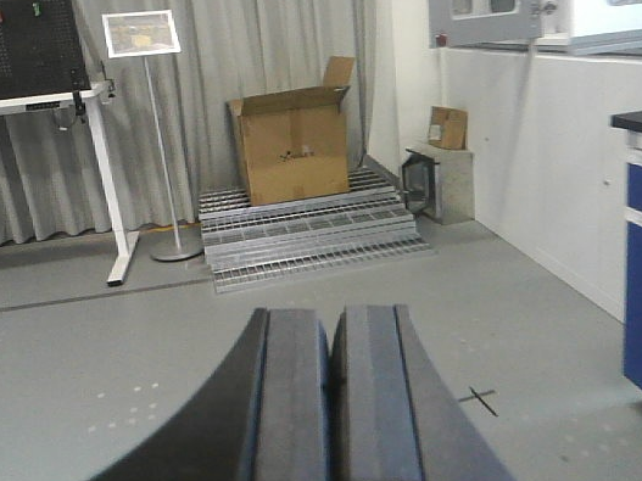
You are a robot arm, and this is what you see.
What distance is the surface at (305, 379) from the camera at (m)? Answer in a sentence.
The distance between the lens and the surface at (305, 379) is 0.09 m.
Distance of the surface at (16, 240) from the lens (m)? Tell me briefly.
The camera depth at the surface at (16, 240) is 3.24 m.
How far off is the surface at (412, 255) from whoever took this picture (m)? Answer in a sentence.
Seen from the camera, the surface at (412, 255) lies at a depth of 2.68 m.
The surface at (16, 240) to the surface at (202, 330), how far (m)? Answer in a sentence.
The segment joining the surface at (16, 240) and the surface at (202, 330) has a length of 1.60 m.
